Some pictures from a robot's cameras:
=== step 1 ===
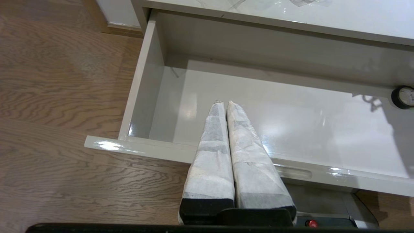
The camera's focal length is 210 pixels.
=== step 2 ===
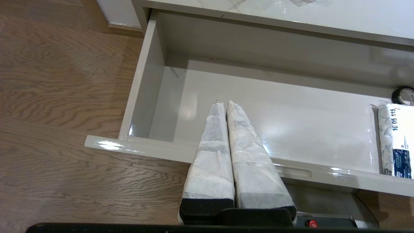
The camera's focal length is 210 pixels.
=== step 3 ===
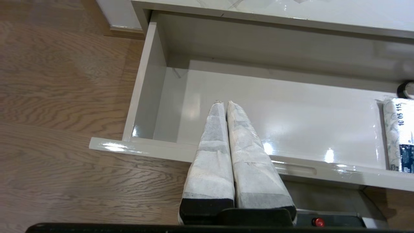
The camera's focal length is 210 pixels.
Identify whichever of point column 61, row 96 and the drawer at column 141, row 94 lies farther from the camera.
Point column 61, row 96.
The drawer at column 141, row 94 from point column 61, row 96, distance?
Approximately 78.6 cm.
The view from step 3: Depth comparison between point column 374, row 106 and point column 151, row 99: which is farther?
Point column 374, row 106.
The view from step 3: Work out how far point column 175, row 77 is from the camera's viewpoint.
Approximately 57.2 cm.
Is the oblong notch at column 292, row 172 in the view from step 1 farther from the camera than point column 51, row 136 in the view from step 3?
No.
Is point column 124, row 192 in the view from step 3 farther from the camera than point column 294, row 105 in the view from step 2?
Yes.
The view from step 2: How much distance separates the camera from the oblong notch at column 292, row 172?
Approximately 33.4 cm.
